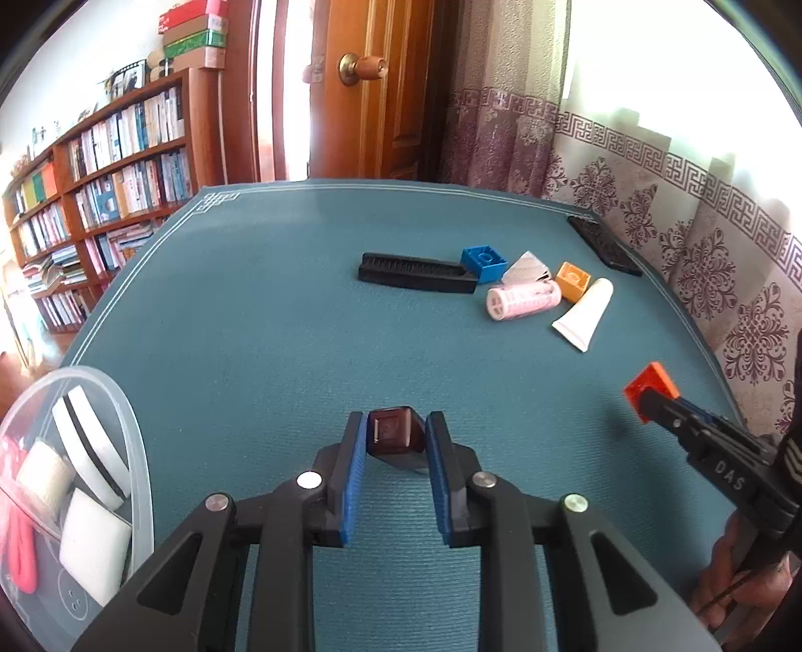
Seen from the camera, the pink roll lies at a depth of 24 cm.
